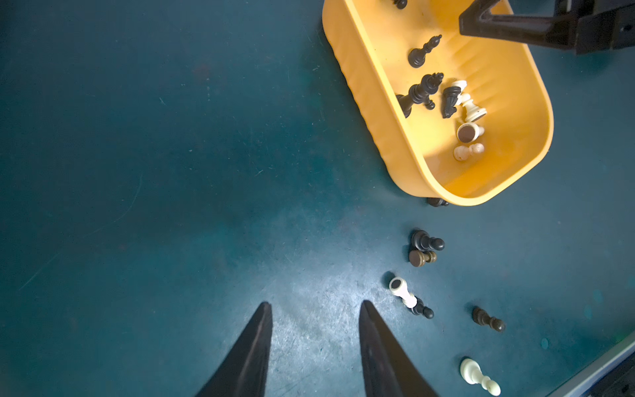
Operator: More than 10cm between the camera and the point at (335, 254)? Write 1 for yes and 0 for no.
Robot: 1
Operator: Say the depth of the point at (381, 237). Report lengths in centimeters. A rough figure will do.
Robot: 23
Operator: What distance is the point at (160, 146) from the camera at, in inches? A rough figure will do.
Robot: 7
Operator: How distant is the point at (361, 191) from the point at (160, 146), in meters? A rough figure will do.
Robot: 0.18
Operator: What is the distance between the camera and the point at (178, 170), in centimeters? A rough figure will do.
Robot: 19
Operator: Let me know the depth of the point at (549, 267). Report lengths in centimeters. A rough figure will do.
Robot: 28
